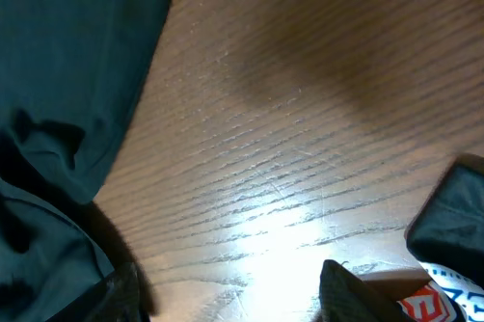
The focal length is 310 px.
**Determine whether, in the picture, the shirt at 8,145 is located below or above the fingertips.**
In the picture, the shirt at 8,145 is above the fingertips.

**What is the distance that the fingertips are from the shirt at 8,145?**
Estimated at 0.204 m.

